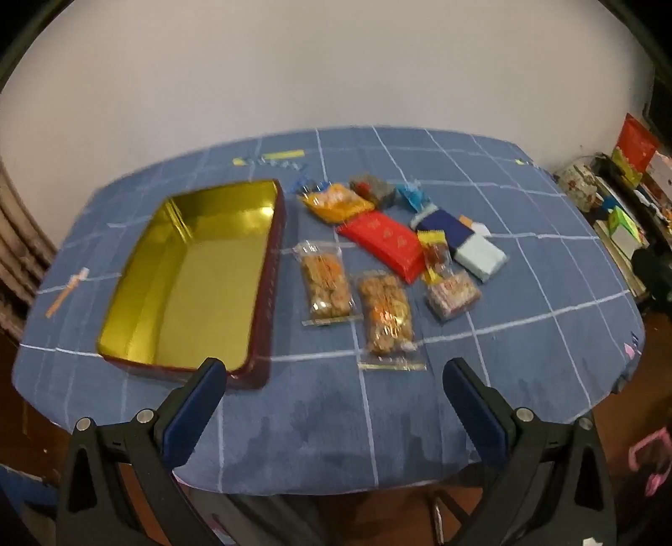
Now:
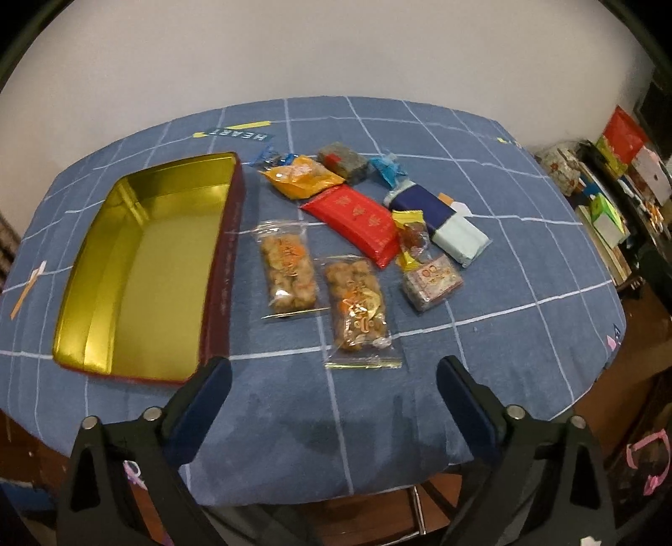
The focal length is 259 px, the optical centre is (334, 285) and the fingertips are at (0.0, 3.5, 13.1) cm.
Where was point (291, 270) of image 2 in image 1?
[329, 284]
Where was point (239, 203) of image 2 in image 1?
[281, 225]
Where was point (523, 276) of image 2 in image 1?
[539, 289]
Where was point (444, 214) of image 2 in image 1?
[465, 235]
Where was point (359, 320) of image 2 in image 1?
[388, 326]
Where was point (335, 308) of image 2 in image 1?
[367, 317]
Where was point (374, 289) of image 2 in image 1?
[402, 300]
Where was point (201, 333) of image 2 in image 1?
[250, 336]
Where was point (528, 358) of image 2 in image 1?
[545, 364]
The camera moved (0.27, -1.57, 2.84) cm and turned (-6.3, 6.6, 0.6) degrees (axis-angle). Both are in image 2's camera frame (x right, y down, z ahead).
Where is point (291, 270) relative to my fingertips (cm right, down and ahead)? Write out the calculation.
In image 1: (329, 284)
Lens distortion: small
Without the rotation = (329, 284) rotated by (6.3, -6.6, -0.6) degrees = (299, 255)
Shift in y = 255 - 270 = -15 px
Pixels from centre = 255 - 285 = -30 px
Depth = (focal length * move down - pixels from centre * move ahead) / shift = (259 * (-1.57) - (-30) * 2.84) / (-15) = (-406.63 - (-85.2)) / (-15) = -321.43 / (-15) = 21.4 cm
Right of the camera = (x - centre x) * depth / focal length = (291 - 334) * 21.4 / 259 = -3.6 cm
Down from the camera = (y - centre y) * depth / focal length = (270 - 285) * 21.4 / 259 = -1.2 cm
From the fingertips = (right, down, depth) - fingertips = (-3.6, -1.2, 21.4) - (0.0, 3.5, 13.1) = (-3.6, -4.7, 8.3) cm
Between the fingers? no
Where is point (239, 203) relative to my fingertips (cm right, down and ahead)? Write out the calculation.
In image 1: (281, 225)
Lens distortion: too large to triangulate
Depth by eye ≈ 24.6 cm
Right of the camera ≈ -9.9 cm
Down from the camera ≈ -8.5 cm
From the fingertips = (right, down, depth) - fingertips = (-9.9, -8.5, 24.6) - (0.0, 3.5, 13.1) = (-9.9, -12.0, 11.5) cm
Between the fingers? no
